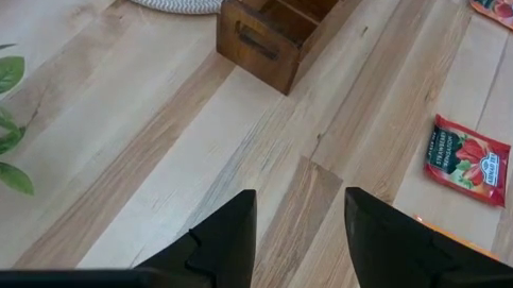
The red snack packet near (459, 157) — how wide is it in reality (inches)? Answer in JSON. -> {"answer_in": 2.9}
